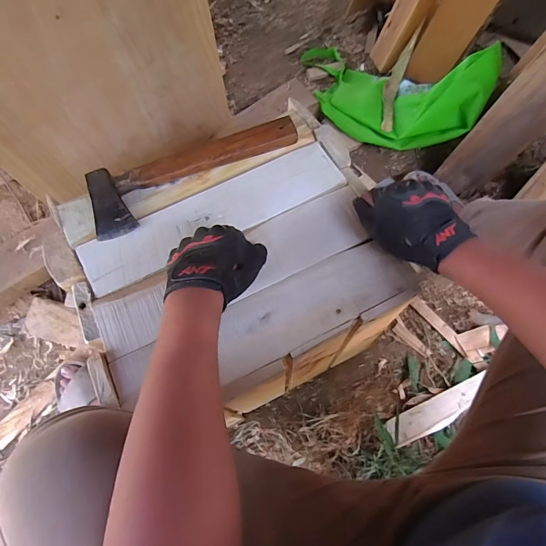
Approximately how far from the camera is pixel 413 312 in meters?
0.86

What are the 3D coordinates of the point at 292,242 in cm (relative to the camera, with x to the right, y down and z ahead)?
(2.8, -4.2, 50.1)

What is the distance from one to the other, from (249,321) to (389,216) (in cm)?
21.8

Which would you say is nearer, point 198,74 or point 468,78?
point 198,74

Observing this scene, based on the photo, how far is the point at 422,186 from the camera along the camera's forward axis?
1.474ft

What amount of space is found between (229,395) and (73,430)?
6.74 inches

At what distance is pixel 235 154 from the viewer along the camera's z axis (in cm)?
54.6

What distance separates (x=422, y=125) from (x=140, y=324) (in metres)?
0.84

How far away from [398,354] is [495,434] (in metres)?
0.41

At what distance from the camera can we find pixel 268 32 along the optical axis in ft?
4.01

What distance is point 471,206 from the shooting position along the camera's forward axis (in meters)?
0.77

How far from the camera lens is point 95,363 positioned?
0.44m

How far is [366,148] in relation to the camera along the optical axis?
1.02 metres

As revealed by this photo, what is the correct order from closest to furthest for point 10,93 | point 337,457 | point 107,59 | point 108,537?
point 108,537 → point 10,93 → point 107,59 → point 337,457

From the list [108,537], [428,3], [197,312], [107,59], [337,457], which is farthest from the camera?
[428,3]

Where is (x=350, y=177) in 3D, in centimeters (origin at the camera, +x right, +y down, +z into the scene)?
(11.7, -14.3, 54.6)

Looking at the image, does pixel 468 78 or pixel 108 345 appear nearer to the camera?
pixel 108 345

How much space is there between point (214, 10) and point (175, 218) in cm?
114.0

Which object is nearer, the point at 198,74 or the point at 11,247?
the point at 198,74

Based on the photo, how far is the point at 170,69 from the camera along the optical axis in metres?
0.68

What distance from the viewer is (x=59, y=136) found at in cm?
63.3

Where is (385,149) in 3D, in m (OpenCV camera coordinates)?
(0.314, -0.347, 1.018)

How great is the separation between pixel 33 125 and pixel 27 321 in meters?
0.50
